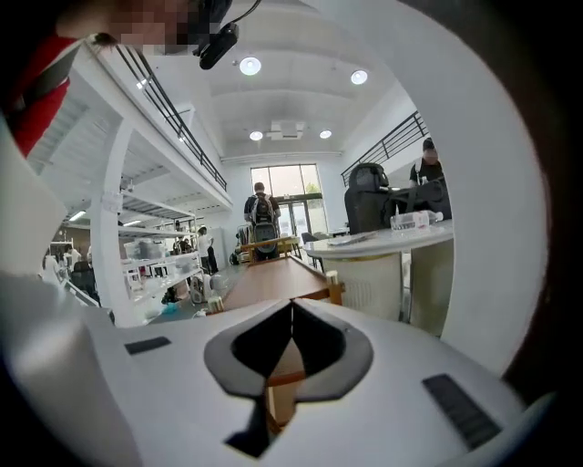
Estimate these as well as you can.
From this vantage point, how far off is point (227, 316)?
a) 7 cm
b) 10 cm
a
Please determine whether point (248, 108) is closer to the camera than point (319, 285).
a) No
b) Yes
a
Which is at less depth: point (294, 289) or point (384, 121)?
a) point (384, 121)
b) point (294, 289)
b
How far away from the viewer does point (213, 118) sit?
a) 343 cm
b) 658 cm
c) 179 cm
a
